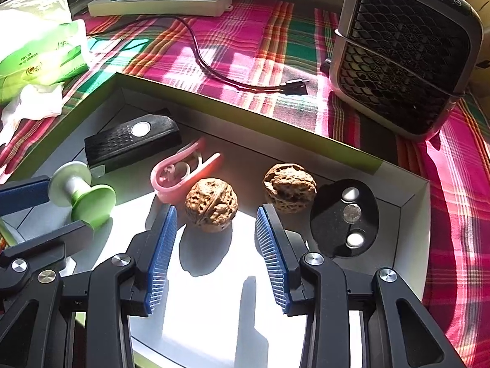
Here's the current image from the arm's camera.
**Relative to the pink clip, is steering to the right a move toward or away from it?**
away from

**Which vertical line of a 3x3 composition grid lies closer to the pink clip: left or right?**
left

